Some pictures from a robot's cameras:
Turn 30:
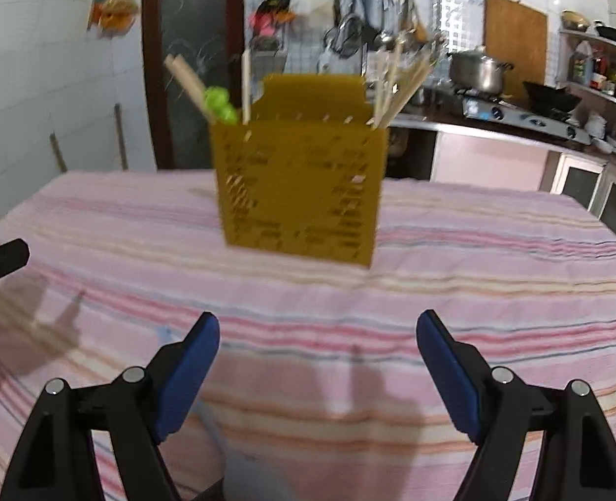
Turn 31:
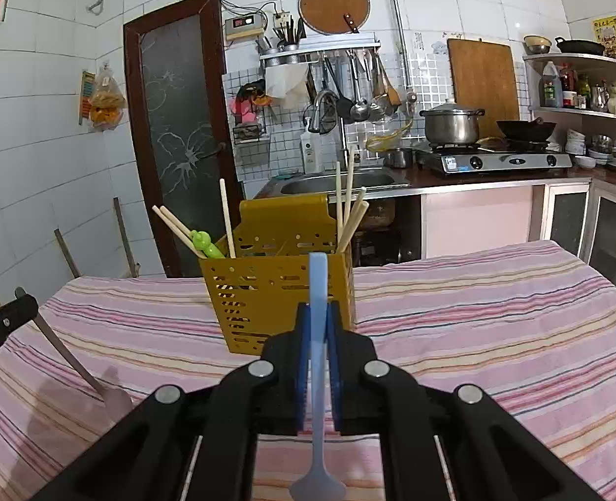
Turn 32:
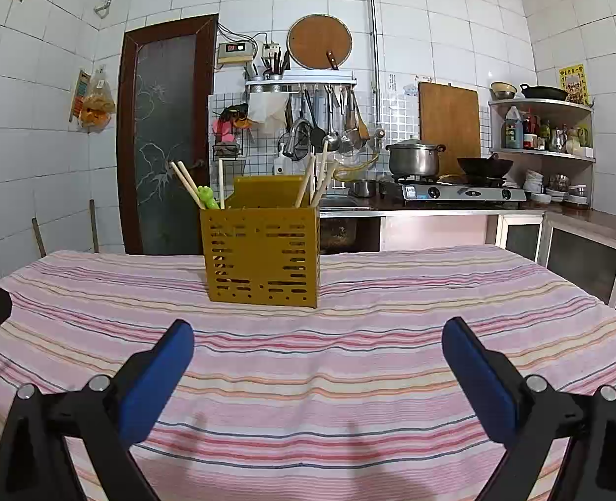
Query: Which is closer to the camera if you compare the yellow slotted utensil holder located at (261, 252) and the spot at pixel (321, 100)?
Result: the yellow slotted utensil holder located at (261, 252)
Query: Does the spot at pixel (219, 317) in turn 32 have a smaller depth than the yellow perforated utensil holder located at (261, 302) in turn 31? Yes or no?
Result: no
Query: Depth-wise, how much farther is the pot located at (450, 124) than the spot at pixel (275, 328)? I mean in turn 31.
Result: approximately 73.5cm
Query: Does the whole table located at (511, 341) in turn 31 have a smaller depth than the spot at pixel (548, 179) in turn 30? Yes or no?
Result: yes
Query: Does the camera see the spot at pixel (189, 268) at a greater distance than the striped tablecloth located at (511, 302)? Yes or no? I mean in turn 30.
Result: yes
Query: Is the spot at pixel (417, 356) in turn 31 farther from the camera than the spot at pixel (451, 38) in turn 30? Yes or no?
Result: no
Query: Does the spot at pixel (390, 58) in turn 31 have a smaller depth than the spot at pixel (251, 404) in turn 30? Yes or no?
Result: no
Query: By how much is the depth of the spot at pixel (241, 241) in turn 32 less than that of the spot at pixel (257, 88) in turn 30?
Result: 99.8cm
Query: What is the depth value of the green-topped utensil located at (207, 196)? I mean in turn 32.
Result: approximately 36.9cm
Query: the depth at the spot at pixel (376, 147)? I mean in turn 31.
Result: approximately 143.5cm
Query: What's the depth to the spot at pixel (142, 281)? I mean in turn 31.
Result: approximately 54.9cm
